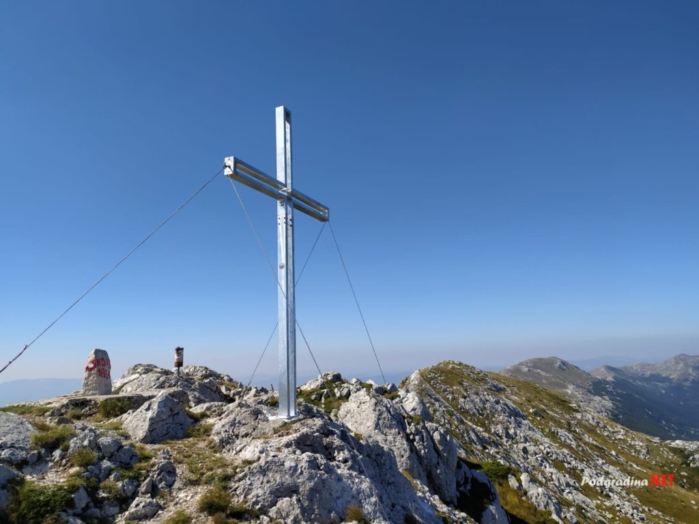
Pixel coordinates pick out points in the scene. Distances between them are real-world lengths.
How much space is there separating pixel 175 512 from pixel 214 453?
2776 millimetres

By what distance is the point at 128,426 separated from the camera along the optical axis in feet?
40.3

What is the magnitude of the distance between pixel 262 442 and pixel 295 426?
1522 mm

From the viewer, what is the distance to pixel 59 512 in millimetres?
7844

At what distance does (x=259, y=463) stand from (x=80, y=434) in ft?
17.0

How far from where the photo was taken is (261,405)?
14602mm

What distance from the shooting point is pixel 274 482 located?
32.2 feet

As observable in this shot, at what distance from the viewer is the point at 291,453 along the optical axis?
1091 cm

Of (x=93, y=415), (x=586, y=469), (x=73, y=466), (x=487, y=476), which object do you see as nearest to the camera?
(x=73, y=466)

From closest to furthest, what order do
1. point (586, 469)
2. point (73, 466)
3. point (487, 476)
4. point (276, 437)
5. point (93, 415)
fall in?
point (73, 466) → point (276, 437) → point (93, 415) → point (487, 476) → point (586, 469)

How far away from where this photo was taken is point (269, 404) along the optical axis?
52.6ft

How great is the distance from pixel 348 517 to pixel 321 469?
4.74 ft

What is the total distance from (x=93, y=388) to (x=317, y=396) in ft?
106

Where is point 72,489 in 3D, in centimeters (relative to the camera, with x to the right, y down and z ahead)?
(-647, 532, 837)

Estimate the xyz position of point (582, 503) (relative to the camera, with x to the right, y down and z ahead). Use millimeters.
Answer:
(39929, 41332, 61312)

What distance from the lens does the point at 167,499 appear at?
9078 millimetres

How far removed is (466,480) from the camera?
3359cm

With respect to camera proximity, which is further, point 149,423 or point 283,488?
point 149,423

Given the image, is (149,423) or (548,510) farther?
(548,510)

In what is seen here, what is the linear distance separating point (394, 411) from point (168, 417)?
965 inches

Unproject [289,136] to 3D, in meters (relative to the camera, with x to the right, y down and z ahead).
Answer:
(-2.65, -5.53, 15.73)

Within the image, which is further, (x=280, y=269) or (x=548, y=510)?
(x=548, y=510)

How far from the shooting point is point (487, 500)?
31516mm
